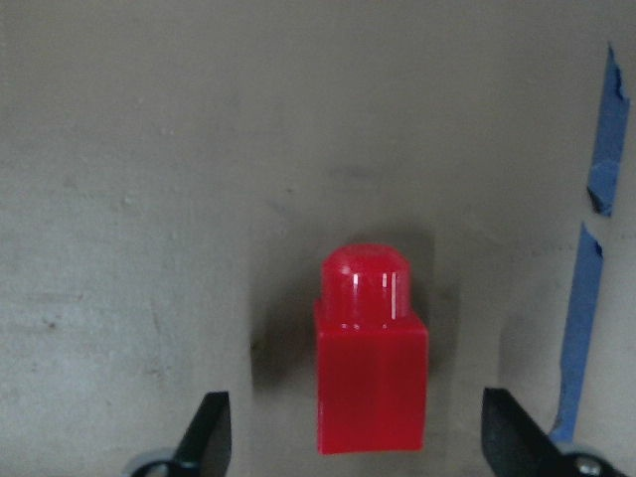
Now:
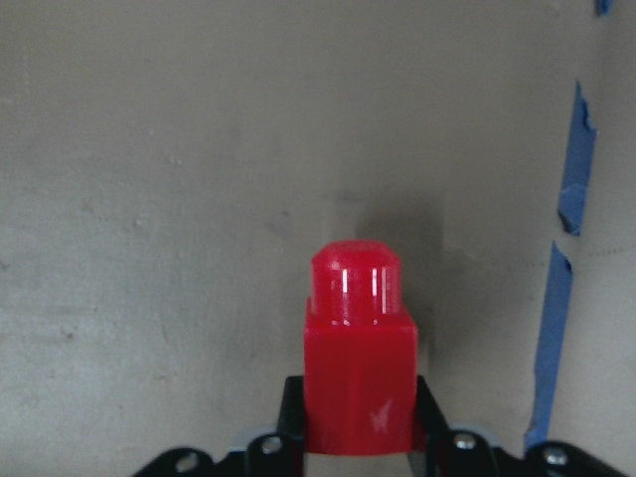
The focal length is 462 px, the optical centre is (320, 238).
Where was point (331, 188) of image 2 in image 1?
[339, 162]
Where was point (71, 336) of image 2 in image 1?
[53, 326]
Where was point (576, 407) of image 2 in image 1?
[605, 404]
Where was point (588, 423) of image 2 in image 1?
[617, 422]
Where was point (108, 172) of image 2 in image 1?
[94, 144]
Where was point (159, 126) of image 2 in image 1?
[149, 93]
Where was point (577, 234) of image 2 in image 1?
[609, 214]
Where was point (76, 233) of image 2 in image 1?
[58, 211]
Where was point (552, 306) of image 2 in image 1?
[580, 294]
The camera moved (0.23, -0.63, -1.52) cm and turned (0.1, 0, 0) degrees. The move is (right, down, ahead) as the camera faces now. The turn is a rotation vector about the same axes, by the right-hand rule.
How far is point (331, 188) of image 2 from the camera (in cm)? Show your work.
Match in image 1: (339, 162)
Lens distortion: small
With the camera's turn undone = (339, 162) rotated by (-0.1, 0, 0) degrees = (339, 163)
Disparity in y = 163 - 188 = -25 px
Pixels from centre = 163 - 238 = -75 px
Depth = (focal length · move down - pixels from centre · move ahead) / disparity = (462 · (-0.63) - (-75) · (-1.52)) / (-25) = (-291.06 - 114) / (-25) = -405.06 / (-25) = 16.2 cm
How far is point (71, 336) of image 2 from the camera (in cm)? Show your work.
Match in image 1: (53, 326)
Lens distortion: small
With the camera's turn undone = (53, 326) rotated by (-0.1, 0, 0) degrees = (53, 327)
Disparity in x = 53 - 71 = -18 px
Pixels from centre = 53 - 320 = -267 px
Depth = (focal length · move right - pixels from centre · move ahead) / disparity = (462 · 0.23 - (-267) · (-1.52)) / (-18) = (106.26 - 405.84) / (-18) = -299.58 / (-18) = 16.6 cm
